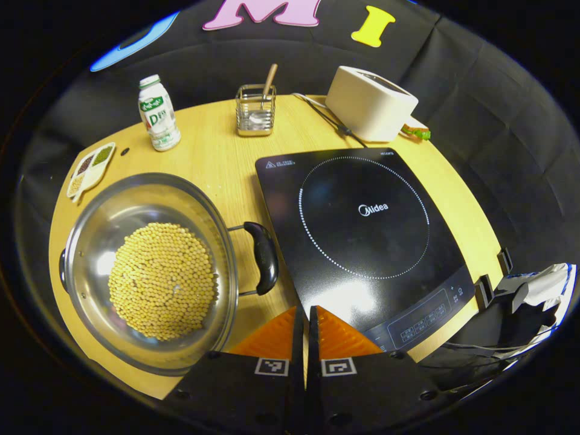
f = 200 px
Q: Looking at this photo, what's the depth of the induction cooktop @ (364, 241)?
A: 209 millimetres
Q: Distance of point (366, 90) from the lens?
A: 292 millimetres
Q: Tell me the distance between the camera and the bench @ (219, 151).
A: 347 millimetres
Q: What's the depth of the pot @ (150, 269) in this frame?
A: 209 millimetres
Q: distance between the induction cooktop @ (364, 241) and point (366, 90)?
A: 344 millimetres
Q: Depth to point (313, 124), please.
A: 420 millimetres
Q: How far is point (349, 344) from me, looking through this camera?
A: 77 millimetres
